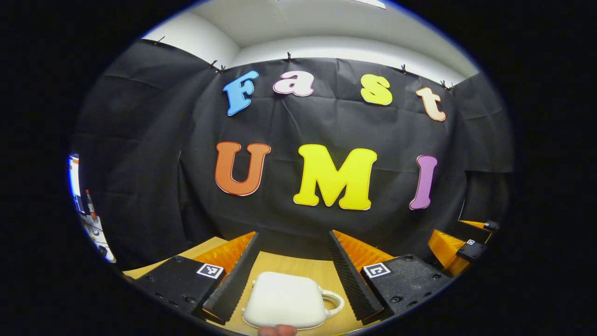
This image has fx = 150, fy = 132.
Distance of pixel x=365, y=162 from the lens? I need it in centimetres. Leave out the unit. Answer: 55.8
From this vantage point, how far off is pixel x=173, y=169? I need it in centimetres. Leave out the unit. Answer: 64.3
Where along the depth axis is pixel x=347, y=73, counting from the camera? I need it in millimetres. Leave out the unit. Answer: 596
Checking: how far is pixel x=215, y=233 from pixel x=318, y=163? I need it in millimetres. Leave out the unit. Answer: 708
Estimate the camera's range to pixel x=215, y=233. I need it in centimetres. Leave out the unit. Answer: 67.6
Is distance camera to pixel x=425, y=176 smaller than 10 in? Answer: No
